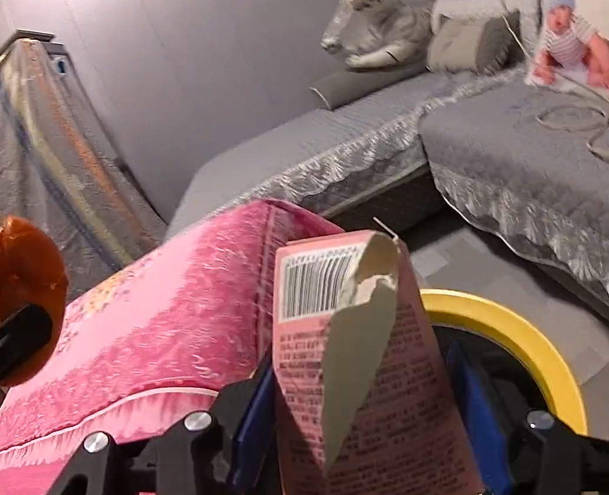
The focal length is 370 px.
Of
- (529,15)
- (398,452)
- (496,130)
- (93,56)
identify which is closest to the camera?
(398,452)

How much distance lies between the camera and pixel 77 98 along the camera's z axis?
149.5 centimetres

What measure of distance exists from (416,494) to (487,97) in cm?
110.4

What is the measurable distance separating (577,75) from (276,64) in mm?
1527

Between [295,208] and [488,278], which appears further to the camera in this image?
[488,278]

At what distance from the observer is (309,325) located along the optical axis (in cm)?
9.2

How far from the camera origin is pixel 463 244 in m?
1.138

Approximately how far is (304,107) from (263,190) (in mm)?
1037

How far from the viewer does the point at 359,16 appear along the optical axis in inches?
59.90

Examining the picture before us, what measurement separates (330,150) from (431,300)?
0.906 metres

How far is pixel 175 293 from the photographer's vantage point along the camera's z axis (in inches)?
17.62

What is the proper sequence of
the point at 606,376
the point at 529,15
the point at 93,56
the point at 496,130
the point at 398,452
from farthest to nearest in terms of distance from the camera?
the point at 93,56, the point at 529,15, the point at 496,130, the point at 606,376, the point at 398,452

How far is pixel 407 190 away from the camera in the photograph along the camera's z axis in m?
1.153

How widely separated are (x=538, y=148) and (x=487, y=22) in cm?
92.4

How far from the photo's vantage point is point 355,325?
0.284 feet

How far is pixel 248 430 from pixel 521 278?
1.017 m

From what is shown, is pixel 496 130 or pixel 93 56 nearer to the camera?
pixel 496 130

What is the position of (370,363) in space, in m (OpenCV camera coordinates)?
(0.016, 0.029, 0.086)

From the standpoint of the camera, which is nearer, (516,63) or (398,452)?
(398,452)

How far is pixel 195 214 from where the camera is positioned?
49.29 inches

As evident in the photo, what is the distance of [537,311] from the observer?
771 mm

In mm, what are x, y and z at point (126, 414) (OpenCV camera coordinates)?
(-180, 156, 297)

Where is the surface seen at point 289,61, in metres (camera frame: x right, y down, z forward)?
(-0.118, -1.018, 1.820)
